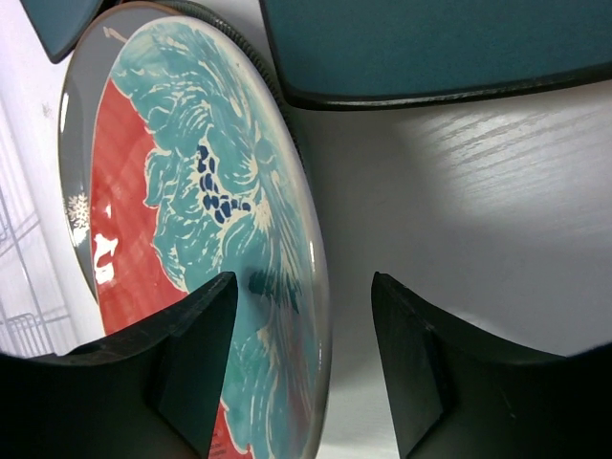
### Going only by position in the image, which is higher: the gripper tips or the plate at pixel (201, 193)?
The plate at pixel (201, 193)

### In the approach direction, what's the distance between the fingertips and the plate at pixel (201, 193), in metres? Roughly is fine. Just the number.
0.04

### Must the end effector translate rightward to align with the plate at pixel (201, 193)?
No

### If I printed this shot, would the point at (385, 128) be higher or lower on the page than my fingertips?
Higher

